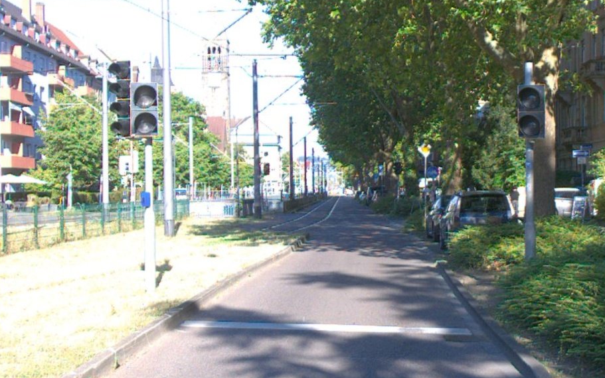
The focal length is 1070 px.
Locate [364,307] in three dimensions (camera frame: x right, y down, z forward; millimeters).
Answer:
(802, 1458, 13787)

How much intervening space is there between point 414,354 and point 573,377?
6.00ft

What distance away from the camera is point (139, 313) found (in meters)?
11.4

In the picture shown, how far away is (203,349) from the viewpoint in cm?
1020

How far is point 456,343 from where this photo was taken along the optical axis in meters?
10.8

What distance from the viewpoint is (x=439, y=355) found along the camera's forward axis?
10.0m

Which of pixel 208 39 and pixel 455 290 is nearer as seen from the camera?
pixel 455 290

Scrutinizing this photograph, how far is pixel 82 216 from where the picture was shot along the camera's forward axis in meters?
34.0

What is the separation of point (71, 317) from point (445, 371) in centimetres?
465

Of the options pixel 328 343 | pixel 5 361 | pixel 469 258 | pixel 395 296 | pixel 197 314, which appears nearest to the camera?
pixel 5 361

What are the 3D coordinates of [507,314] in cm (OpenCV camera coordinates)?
(246, 143, 1277)

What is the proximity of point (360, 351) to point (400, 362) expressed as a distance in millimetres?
579

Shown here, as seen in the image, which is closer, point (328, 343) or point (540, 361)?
point (540, 361)

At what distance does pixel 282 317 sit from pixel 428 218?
26014 millimetres

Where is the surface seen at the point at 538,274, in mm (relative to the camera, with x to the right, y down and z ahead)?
(2786, 966, 12488)

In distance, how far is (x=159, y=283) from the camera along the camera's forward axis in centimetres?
1563

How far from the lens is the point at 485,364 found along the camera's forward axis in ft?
31.2

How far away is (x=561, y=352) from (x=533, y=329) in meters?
1.77

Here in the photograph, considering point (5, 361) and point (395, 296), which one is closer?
point (5, 361)

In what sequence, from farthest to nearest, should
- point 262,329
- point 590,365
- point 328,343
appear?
point 262,329 → point 328,343 → point 590,365

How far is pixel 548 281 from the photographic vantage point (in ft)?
38.7

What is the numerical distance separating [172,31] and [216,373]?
27.7 meters

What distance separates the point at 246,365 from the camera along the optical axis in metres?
9.41
